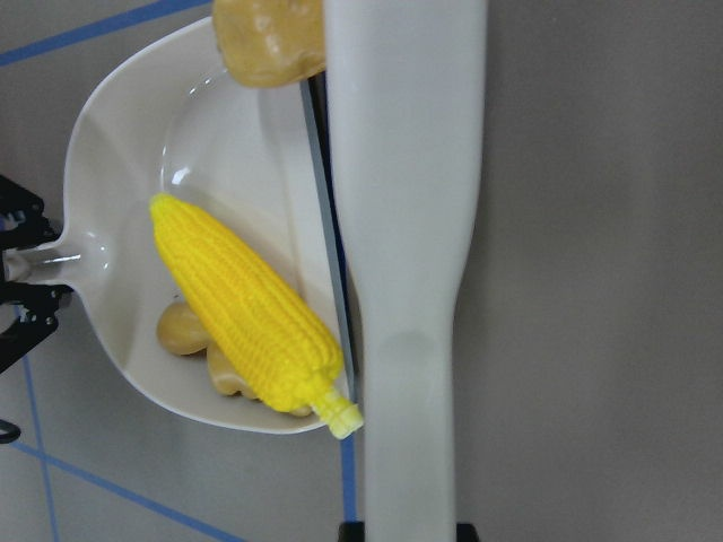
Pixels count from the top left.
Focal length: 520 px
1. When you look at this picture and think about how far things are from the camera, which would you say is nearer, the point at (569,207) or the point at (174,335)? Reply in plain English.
That would be the point at (569,207).
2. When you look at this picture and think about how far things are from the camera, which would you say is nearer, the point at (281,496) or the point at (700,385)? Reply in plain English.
That would be the point at (700,385).
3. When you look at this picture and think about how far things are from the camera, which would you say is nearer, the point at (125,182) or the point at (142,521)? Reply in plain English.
That would be the point at (125,182).
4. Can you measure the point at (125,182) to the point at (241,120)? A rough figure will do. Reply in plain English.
Best guess: 10 cm.
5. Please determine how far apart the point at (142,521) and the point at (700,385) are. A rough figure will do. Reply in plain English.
47 cm
